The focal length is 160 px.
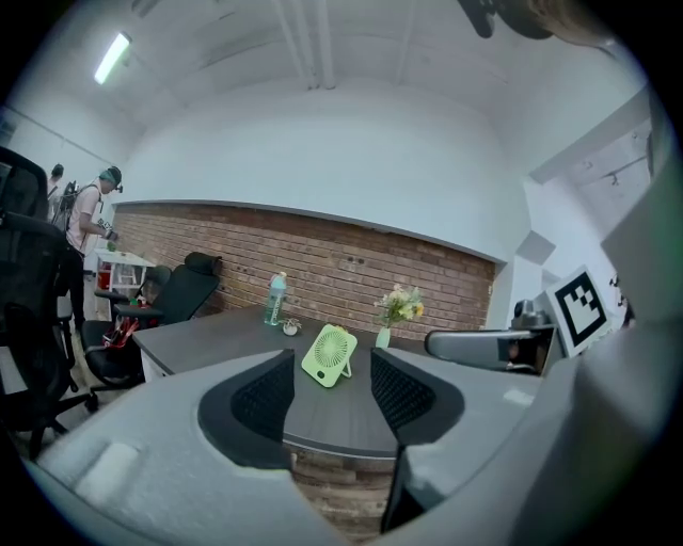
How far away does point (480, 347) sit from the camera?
0.11 meters

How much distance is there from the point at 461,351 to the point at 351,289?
93.2 cm

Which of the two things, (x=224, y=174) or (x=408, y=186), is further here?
(x=224, y=174)

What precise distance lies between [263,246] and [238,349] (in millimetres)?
810

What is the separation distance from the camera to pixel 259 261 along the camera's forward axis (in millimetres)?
1096

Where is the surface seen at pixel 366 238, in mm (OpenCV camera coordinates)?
(181, -223, 1067)

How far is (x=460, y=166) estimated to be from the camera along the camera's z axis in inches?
36.32

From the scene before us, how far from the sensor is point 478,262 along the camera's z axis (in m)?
1.01

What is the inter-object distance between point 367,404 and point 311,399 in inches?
5.82

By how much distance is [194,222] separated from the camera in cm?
115.7

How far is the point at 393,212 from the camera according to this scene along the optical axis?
932 millimetres

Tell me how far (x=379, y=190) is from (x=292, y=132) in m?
0.85

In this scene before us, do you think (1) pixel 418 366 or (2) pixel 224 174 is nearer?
(1) pixel 418 366

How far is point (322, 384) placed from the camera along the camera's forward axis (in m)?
0.40

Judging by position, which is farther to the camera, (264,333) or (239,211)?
(239,211)

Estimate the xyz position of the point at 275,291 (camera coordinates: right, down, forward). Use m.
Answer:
(-0.319, 0.103, 0.768)

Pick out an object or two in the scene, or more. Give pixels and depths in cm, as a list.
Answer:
- fan (330, 355): 44.7 cm

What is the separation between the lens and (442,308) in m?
1.01
